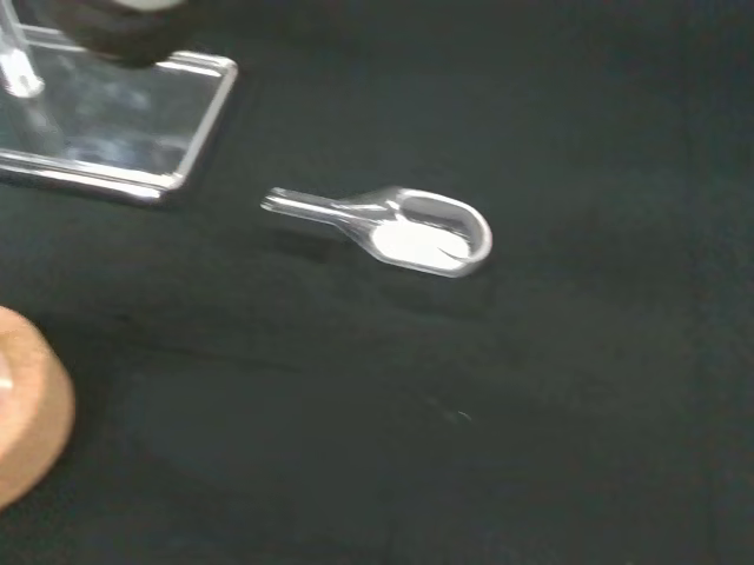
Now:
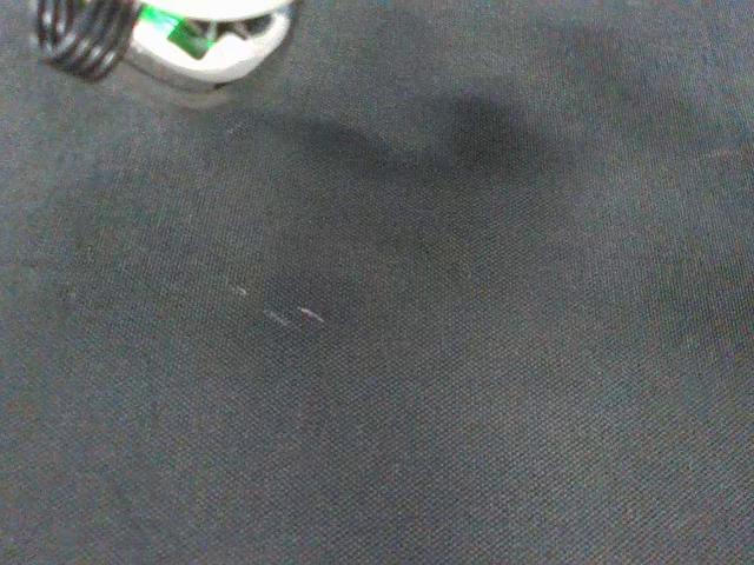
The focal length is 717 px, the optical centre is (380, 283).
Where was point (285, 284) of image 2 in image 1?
[457, 394]
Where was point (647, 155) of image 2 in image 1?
[651, 343]
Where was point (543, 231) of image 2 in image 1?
[590, 380]
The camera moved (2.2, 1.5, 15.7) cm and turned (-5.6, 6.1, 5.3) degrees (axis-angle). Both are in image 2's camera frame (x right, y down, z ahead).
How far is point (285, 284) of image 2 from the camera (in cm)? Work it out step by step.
Same point in image 1: (457, 394)
Lens distortion: small
With the camera's turn undone = (457, 394) rotated by (5.6, -6.1, -5.3) degrees = (387, 319)
Disparity in x = 387 − 285 = 102 px
Pixels from centre = 387 − 380 = 7 px
Depth = (focal length × move right − pixels from centre × move ahead) / disparity = (717 × 2.2 − 7 × 15.7) / 102 = (1577.4 − 109.9) / 102 = 1467.5 / 102 = 14.4 cm
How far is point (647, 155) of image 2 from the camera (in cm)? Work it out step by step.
Same point in image 1: (651, 343)
Lens distortion: small
With the camera's turn undone = (651, 343) rotated by (5.6, -6.1, -5.3) degrees = (567, 251)
Disparity in y = 251 − 155 = 96 px
Pixels from centre = 251 − 283 = -32 px
Depth = (focal length × move down − pixels from centre × move ahead) / disparity = (717 × 1.5 − (-32) × 15.7) / 96 = (1075.5 − (-502.4)) / 96 = 1577.9 / 96 = 16.4 cm
